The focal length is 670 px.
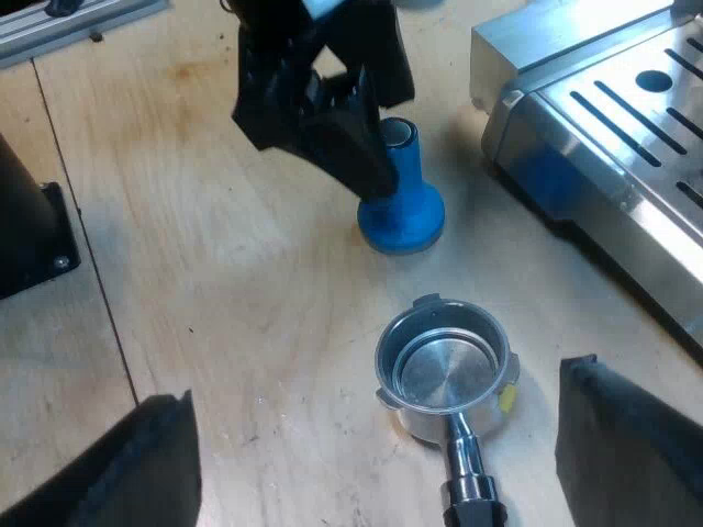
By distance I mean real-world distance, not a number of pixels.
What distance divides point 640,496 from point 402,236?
0.948 ft

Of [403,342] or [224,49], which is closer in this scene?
[403,342]

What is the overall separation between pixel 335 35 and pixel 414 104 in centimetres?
11.8

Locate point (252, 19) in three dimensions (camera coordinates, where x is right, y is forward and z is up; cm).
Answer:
(-4.5, 27.6, 10.5)

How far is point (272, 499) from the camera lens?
0.305 meters

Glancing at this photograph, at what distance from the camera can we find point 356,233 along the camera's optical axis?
0.394m

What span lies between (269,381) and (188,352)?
0.050 metres

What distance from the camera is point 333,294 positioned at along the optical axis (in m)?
0.368

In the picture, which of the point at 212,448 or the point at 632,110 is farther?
the point at 632,110

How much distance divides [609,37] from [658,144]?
95 mm

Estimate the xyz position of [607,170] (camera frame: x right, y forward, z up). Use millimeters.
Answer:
(119, 325, 50)

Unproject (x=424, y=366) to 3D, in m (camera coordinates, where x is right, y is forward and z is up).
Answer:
(0.030, 0.316, -0.043)

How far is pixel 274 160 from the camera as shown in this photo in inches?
17.28

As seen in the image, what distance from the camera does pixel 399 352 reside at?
0.317m

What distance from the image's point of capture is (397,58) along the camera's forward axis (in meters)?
0.355

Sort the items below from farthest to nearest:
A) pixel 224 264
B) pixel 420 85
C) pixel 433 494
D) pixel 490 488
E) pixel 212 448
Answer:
pixel 420 85
pixel 224 264
pixel 212 448
pixel 433 494
pixel 490 488

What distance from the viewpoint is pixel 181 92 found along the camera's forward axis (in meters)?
0.494

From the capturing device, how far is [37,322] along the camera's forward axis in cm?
38.2

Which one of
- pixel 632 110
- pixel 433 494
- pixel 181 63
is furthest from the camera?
pixel 181 63

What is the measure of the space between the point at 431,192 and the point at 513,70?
0.282 ft

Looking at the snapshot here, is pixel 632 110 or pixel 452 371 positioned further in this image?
pixel 632 110

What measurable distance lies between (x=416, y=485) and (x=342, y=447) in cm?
3.9

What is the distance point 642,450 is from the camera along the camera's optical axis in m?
0.085
